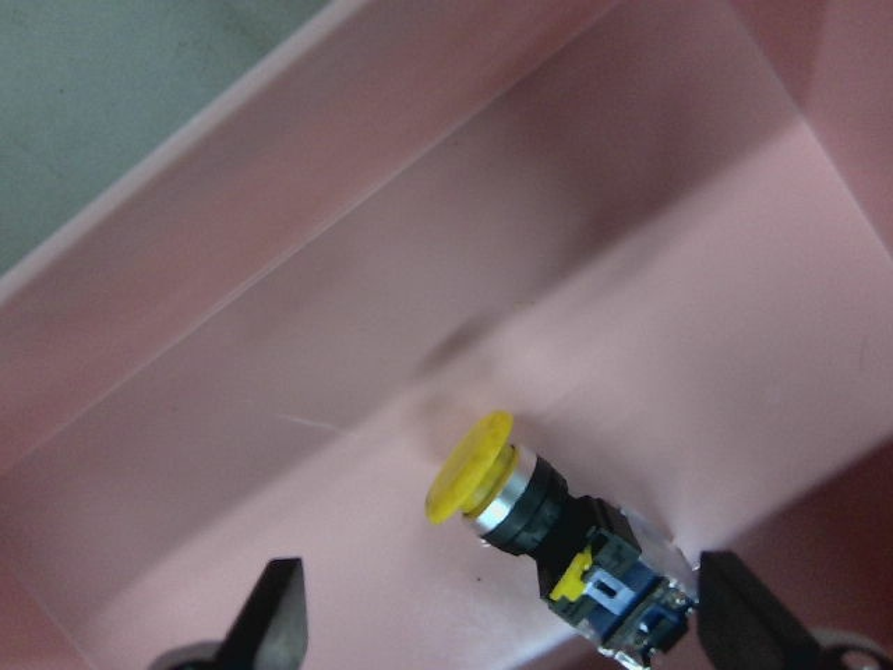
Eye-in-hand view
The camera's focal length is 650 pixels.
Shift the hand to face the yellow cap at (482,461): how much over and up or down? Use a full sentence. Move 0.1 inches left and 0.9 inches up to align with the yellow cap at (482,461).
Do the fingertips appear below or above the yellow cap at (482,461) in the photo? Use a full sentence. The fingertips appear below the yellow cap at (482,461) in the photo.
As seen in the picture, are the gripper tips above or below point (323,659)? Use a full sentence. In the picture, the gripper tips are above point (323,659).
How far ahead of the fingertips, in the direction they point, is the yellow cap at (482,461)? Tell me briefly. It's 0.7 inches.
